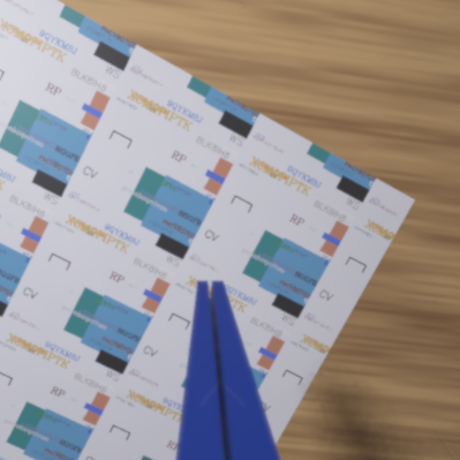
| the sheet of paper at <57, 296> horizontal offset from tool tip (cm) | left 6.1 |
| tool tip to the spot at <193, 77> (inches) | 4.4 |
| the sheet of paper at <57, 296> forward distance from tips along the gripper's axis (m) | 0.055 |
